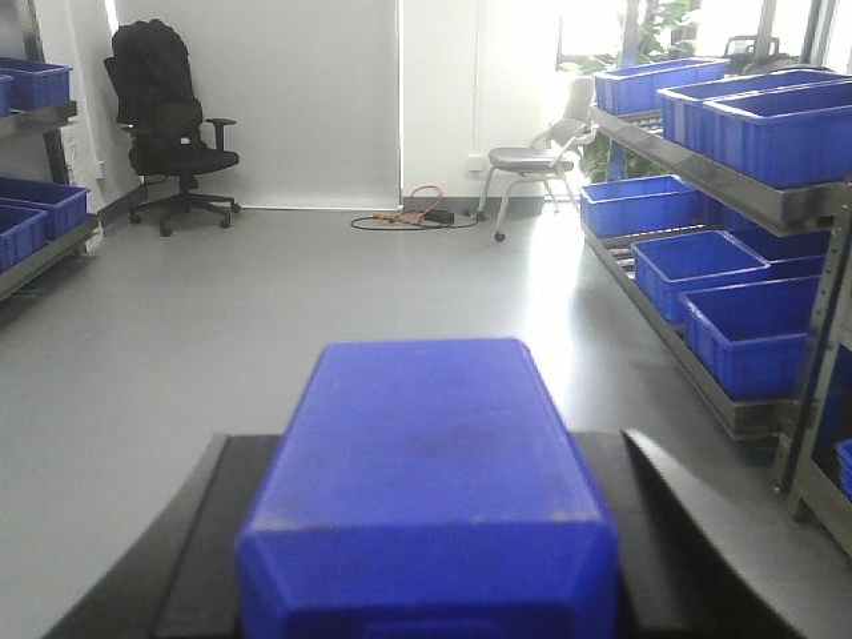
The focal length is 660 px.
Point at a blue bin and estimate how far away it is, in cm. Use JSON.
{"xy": [427, 506], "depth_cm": 7.2}
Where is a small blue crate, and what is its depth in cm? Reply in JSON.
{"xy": [675, 265], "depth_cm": 226.1}
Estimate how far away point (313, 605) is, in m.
0.06
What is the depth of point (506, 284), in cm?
288.5
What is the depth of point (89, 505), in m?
1.61
